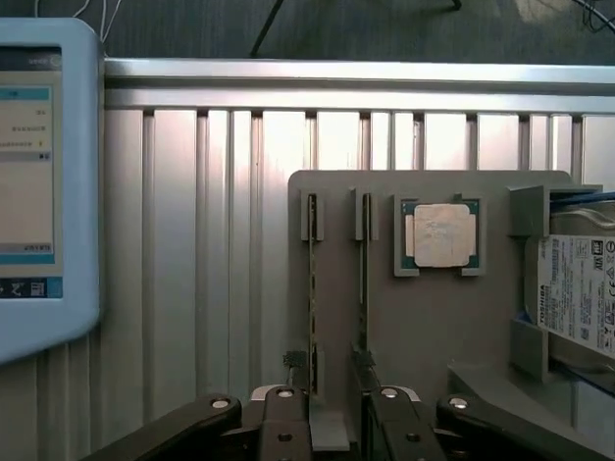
Compare the depth of point 583,319 and point 443,129. Which is farther?
point 443,129

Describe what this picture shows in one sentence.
A dark robotic gripper reaches over a grey fixture holding computer parts, including a processor, two upright thin boards and a hard drive, on a ridged metal surface beside a light blue device with a screen.

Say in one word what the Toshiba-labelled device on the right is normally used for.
Storage

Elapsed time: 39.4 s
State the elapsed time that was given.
The elapsed time is 39.4 s.

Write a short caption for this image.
Gripper above computer parts in a grey fixture

How far into the scene is the holder at 424,328, counting from the camera, in cm?
approx. 27.8 cm

